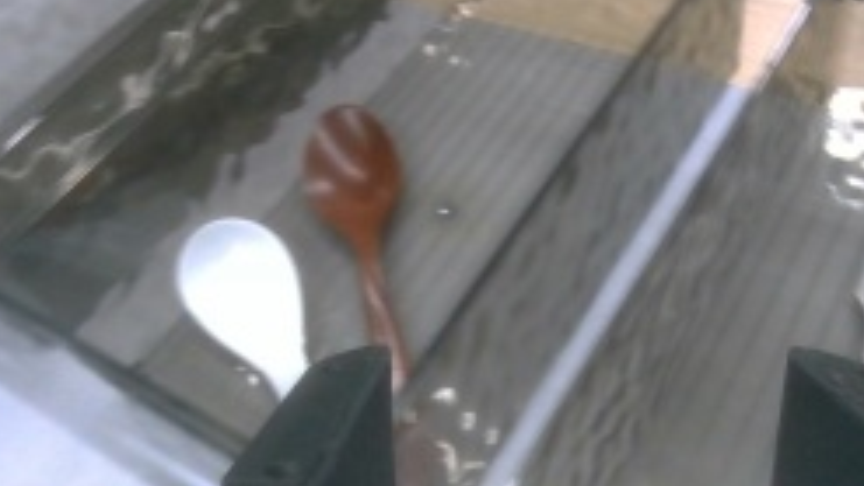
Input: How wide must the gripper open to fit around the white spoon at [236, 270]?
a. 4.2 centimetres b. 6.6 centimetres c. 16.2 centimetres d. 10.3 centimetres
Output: a
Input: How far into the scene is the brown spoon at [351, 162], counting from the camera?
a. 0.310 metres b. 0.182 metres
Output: a
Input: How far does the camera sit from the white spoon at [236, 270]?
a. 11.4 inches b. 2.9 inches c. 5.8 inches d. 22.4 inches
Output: a
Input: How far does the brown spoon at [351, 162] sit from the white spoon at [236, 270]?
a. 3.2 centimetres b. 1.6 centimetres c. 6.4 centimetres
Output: c
